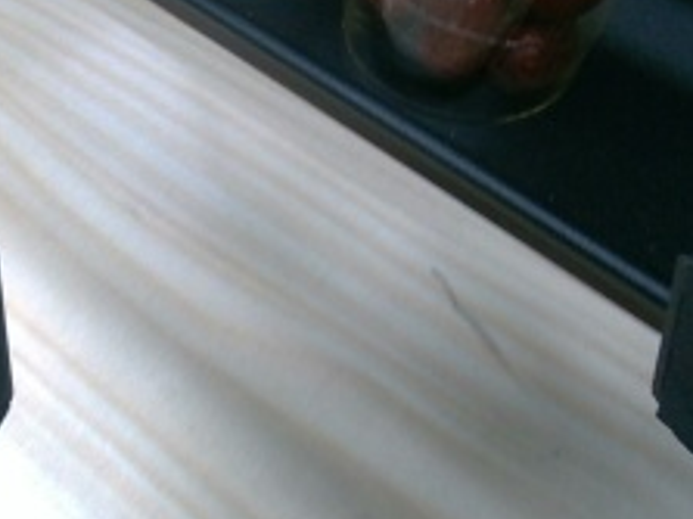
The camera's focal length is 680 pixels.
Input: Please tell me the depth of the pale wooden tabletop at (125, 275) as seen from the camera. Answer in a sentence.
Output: Seen from the camera, the pale wooden tabletop at (125, 275) lies at a depth of 16.2 cm.
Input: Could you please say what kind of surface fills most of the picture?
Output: A pale, wood-grained surface
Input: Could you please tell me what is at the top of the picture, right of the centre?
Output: A clear container holding reddish, rounded items
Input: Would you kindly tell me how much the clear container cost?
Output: I'm sorry, but the photo can't show how much it cost.
